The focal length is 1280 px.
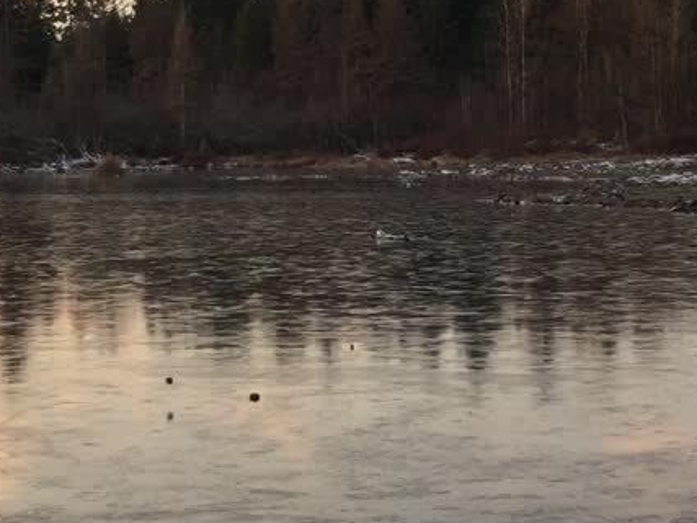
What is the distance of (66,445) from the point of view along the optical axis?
866cm

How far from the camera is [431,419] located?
9.36 m

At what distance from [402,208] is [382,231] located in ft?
31.8

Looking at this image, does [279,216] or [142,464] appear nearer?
[142,464]

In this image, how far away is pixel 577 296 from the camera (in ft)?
54.6

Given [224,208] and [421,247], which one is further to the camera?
[224,208]

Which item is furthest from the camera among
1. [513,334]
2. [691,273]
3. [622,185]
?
[622,185]

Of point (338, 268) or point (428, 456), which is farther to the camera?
point (338, 268)

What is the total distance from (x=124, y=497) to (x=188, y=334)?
6518 millimetres

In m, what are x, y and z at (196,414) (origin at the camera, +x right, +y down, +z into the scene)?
(-1.14, 1.15, 9.62)

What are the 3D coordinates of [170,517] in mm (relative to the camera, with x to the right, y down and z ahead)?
(-966, 1387, 6940)

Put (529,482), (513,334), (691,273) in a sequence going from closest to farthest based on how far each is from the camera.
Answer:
(529,482)
(513,334)
(691,273)

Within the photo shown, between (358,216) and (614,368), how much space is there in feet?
76.5

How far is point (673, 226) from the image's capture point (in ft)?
92.2

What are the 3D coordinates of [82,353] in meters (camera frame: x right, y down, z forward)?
(-2.61, 0.90, 12.52)

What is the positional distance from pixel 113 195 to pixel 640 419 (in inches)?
1736

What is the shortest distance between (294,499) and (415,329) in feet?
22.3

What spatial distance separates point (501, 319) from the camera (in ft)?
47.8

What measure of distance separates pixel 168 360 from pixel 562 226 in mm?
18466

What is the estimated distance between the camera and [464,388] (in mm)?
10538

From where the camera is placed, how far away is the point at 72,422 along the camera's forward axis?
9381 millimetres

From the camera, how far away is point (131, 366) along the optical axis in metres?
11.8

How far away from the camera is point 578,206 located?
3618 cm
